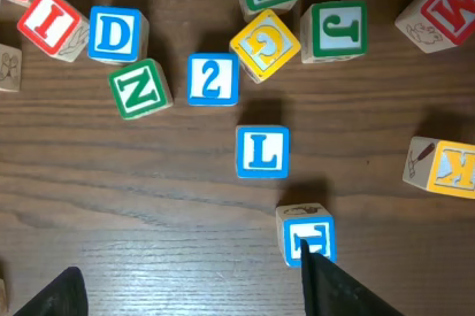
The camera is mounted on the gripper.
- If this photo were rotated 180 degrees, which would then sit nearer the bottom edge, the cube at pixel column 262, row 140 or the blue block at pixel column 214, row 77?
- the blue block
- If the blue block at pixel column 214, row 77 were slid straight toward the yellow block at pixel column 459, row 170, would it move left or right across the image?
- right
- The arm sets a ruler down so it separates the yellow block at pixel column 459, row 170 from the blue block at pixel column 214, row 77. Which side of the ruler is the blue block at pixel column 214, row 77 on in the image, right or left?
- left
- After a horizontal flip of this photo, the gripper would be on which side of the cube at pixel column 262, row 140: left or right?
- right
